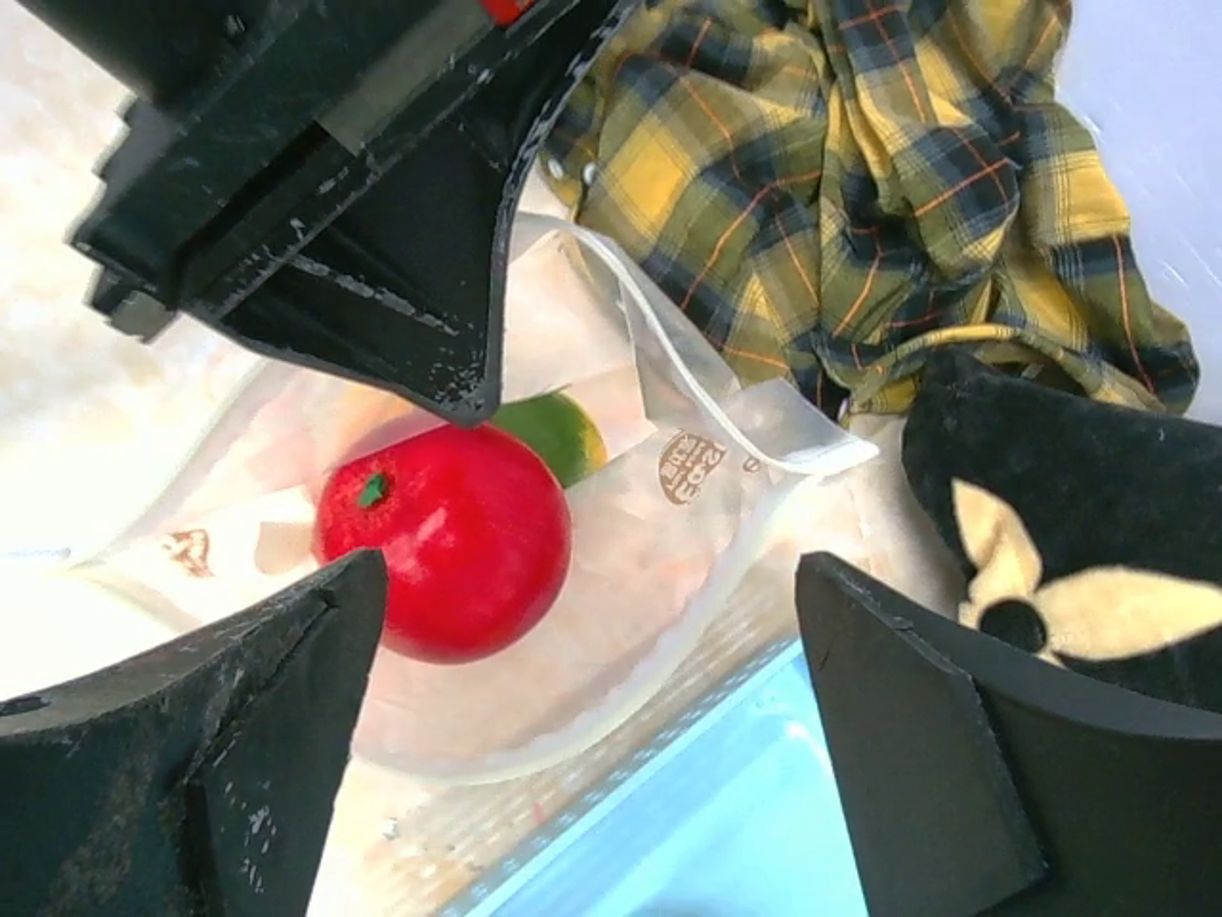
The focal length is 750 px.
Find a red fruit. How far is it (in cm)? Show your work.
Location: (464, 511)
Edge pixels: (385, 450), (525, 630)
Size in the image = sqrt((525 - 385)**2 + (630 - 450)**2) = 228 px
True size ~ 7.0 cm
Depth = focal length * true size / size in the image = 750 * 7.0 / 228 = 23.0 cm
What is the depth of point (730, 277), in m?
0.44
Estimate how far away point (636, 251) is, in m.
0.47
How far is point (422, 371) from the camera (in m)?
0.18
